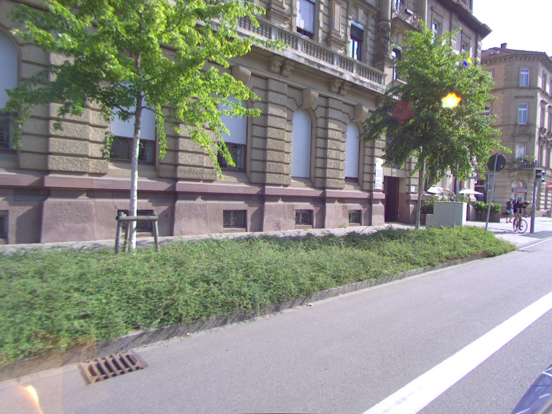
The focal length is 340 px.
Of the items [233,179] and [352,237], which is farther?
[233,179]

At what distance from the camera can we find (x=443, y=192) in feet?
71.8

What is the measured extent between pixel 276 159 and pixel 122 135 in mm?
5395

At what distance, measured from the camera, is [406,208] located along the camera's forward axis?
19219mm

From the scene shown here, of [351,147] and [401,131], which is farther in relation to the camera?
[351,147]

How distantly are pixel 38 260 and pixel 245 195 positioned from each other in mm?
8061

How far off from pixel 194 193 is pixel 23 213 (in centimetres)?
442

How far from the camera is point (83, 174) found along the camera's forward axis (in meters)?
8.92

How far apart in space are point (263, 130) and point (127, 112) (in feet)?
23.5

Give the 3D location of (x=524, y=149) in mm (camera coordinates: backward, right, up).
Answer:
(-34658, 25403, 5639)

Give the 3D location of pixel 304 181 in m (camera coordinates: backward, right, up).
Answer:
(-14.25, 1.19, 1.02)

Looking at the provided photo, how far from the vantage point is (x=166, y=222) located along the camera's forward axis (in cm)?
1038

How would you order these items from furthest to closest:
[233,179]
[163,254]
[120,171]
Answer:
[233,179]
[120,171]
[163,254]

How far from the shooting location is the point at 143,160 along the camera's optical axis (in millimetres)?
10325

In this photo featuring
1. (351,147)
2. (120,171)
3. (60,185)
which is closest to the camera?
(60,185)

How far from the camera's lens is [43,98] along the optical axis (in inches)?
205

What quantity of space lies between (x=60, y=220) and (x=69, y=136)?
2.06 metres

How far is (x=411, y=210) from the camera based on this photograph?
750 inches

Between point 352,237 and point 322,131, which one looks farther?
point 322,131

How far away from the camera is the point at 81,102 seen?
16.0 feet

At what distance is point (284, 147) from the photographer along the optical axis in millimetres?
13122

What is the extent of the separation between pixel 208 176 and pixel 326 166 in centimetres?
567

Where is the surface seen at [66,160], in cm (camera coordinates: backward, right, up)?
(-864, -526, 113)
